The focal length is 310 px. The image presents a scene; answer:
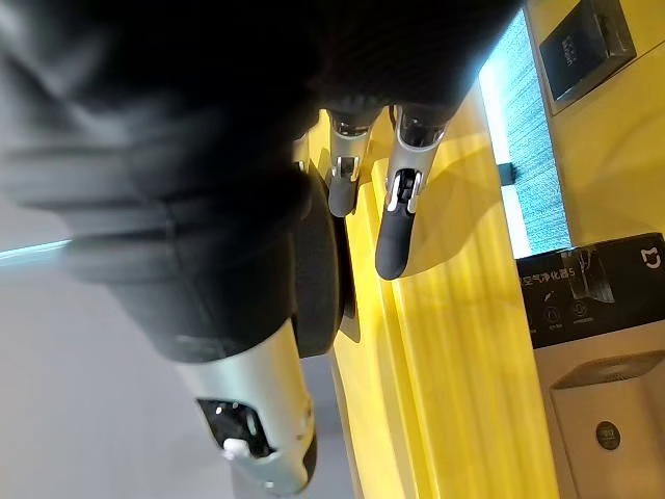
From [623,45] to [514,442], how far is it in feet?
1.56

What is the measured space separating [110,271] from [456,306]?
127 mm

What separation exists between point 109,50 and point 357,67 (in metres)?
0.05

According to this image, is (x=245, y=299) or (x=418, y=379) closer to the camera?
(x=245, y=299)

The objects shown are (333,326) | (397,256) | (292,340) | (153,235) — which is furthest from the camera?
(333,326)

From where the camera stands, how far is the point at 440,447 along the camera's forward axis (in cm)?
13.7

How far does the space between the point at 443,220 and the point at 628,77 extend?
0.43 m

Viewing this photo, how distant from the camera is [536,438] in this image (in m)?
0.14

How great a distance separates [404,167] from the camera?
114 millimetres

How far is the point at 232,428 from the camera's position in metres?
0.09

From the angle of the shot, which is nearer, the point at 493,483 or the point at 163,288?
the point at 163,288

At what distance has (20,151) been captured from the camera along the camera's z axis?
0.158 ft

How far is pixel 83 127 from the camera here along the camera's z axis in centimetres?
4.8

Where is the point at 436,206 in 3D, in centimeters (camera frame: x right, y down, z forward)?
(4.8, -2.4, 13.4)

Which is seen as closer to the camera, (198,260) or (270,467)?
(198,260)

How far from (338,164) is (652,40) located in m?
0.45

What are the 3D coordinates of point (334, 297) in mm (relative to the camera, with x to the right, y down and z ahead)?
(7, 26, 233)

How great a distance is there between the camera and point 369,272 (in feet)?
0.51

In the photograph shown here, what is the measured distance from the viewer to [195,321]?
72 mm

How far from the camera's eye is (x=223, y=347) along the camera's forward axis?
7.6 centimetres

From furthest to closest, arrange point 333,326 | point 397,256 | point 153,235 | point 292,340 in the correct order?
point 333,326
point 397,256
point 292,340
point 153,235

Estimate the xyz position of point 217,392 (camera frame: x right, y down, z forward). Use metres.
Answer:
(-0.028, 0.034, 0.083)

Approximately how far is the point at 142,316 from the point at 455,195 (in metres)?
0.12
